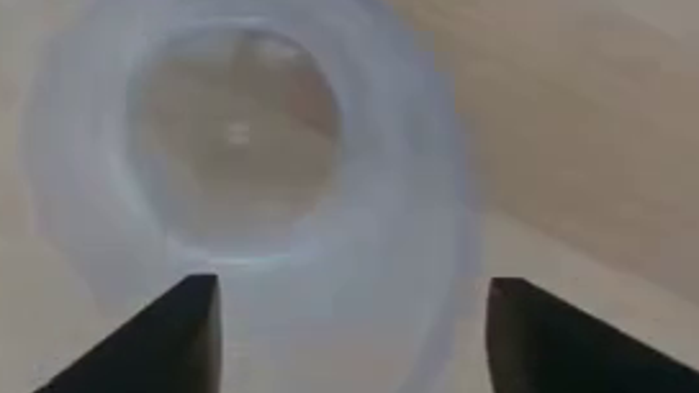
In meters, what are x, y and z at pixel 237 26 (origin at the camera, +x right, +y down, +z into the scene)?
(-0.023, -0.035, 0.169)

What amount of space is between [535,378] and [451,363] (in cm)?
9.2

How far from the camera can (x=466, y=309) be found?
0.18 metres

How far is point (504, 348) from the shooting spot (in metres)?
0.10

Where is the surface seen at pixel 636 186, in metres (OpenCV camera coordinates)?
(0.057, -0.002, 0.173)

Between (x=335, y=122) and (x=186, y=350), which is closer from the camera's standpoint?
(x=186, y=350)

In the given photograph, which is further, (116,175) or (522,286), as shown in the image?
(116,175)

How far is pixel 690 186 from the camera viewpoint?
173mm

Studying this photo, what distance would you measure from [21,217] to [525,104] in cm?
11.0

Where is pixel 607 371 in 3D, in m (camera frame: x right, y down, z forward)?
(0.024, 0.016, 0.080)

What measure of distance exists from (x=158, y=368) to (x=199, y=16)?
10.7 centimetres

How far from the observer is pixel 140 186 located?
0.18 meters

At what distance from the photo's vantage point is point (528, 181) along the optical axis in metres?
0.17

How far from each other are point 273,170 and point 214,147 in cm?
1.3

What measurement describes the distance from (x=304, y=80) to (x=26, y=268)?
0.245ft

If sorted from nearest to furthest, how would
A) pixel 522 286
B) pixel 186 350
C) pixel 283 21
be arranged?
pixel 186 350 < pixel 522 286 < pixel 283 21

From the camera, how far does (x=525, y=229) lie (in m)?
0.18

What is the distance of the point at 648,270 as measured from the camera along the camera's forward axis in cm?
17.7

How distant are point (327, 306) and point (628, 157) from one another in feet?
0.23

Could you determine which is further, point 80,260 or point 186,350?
point 80,260

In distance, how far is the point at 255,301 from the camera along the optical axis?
18.1 cm

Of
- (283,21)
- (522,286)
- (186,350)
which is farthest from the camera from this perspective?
(283,21)

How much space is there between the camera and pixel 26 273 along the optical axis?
182 millimetres
